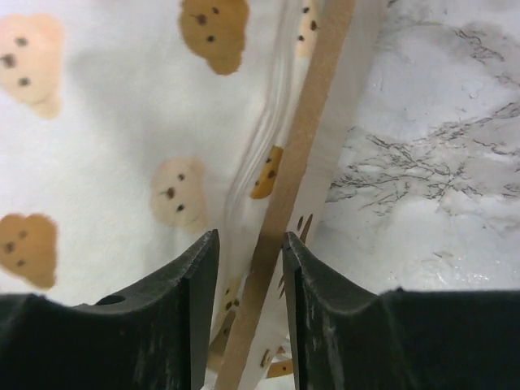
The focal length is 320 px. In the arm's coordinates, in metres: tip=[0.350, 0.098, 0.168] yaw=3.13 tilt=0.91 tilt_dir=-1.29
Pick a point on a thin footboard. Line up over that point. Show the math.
Thin footboard: pixel (292, 162)
Spot straight below the gripper: (255, 237)
Gap right in the image ≈ 0.020 m
Gap up in the image ≈ 0.035 m
Image right, in the arm's axes = (cos(yaw), sin(yaw)) = (cos(3.13), sin(3.13)) = (-1.000, 0.012)
Image up, in the arm's axes = (-sin(yaw), cos(yaw)) = (-0.012, -1.000)
Move = gap right * image right + gap up * image up = 0.020 * (-1.000, 0.012) + 0.035 * (-0.012, -1.000) = (-0.020, -0.035) m
Goal = tip + move = (0.350, 0.098) + (-0.020, -0.035) = (0.330, 0.063) m
Distance to move = sqrt((-0.020)^2 + (-0.035)^2) = 0.040 m
Lined up already (within 0.02 m)? 0.040 >= 0.02, so no
